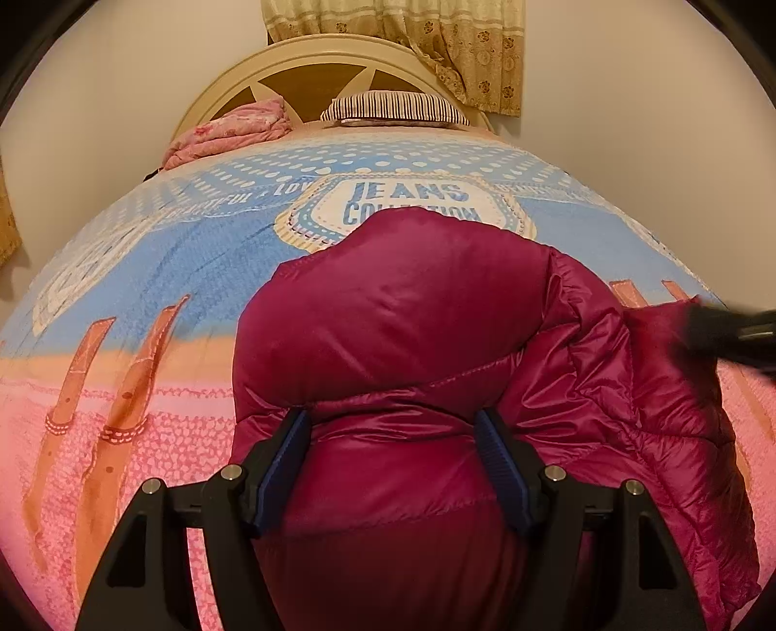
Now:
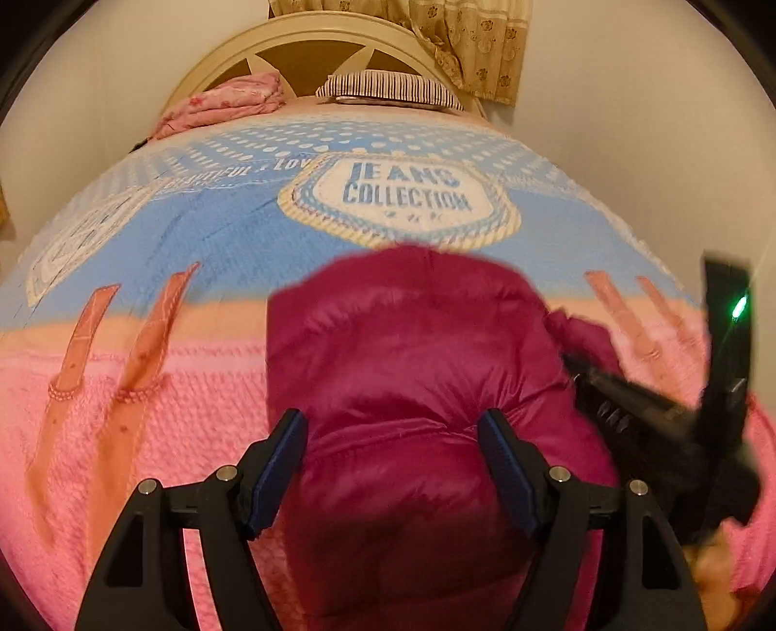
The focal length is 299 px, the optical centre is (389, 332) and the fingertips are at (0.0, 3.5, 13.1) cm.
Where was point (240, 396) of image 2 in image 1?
[222, 444]
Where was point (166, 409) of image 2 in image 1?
[148, 454]
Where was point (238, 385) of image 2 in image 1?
[220, 431]
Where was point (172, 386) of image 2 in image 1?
[155, 429]
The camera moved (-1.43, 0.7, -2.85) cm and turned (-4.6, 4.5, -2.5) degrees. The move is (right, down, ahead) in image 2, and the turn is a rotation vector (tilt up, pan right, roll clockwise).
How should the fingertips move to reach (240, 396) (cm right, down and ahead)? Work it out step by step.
Match in image 1: (222, 444)
Lens distortion: too large to triangulate
Depth ≈ 16.0 cm
Right of the camera ≈ -8.9 cm
Down from the camera ≈ 3.8 cm
From the fingertips = (right, down, depth) - fingertips = (-8.9, 3.8, 16.0) - (0.0, 3.5, 13.1) = (-8.9, 0.3, 2.9) cm
Would closing now pinch that exact spot? no
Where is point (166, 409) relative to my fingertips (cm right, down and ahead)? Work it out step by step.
Match in image 1: (148, 454)
Lens distortion: too large to triangulate
Depth ≈ 14.3 cm
Right of the camera ≈ -13.9 cm
Down from the camera ≈ 4.8 cm
From the fingertips = (right, down, depth) - fingertips = (-13.9, 4.8, 14.3) - (0.0, 3.5, 13.1) = (-13.9, 1.3, 1.2) cm
Would closing now pinch that exact spot? no
